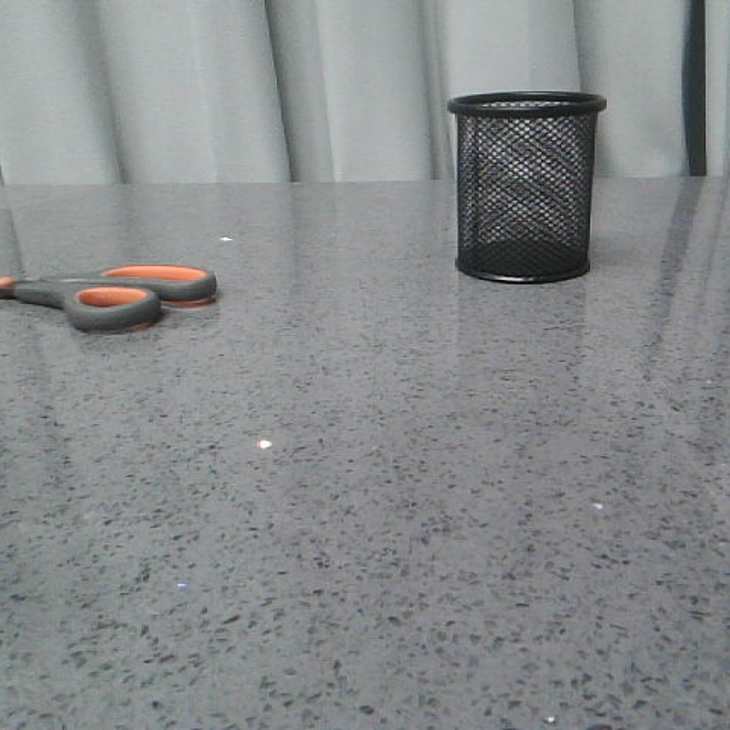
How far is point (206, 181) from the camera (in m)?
0.739
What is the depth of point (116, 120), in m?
0.713
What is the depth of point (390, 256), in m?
0.734
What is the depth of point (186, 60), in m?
0.707
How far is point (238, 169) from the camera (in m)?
0.698
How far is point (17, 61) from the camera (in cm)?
65.7
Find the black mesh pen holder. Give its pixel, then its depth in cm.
(526, 189), 40.4 cm
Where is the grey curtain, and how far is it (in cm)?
(145, 90), 71.5 cm
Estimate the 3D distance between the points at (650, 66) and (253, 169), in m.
0.384
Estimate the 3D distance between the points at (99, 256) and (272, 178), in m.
0.192
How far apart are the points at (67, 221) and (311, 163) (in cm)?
23.7
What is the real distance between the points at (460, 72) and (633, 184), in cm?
20.3
